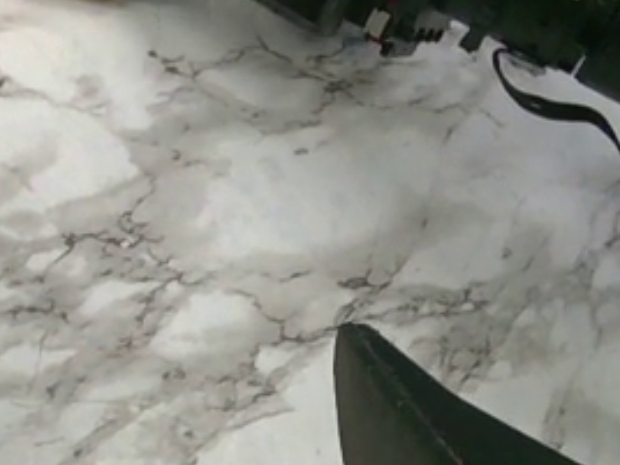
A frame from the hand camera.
The camera sees the point at (91, 91) at a depth of 34.6 cm.
Seen from the camera, the point at (292, 172) lies at a depth of 37.6 cm.
The estimated depth of the point at (412, 350) from the camera is 36.9 cm.
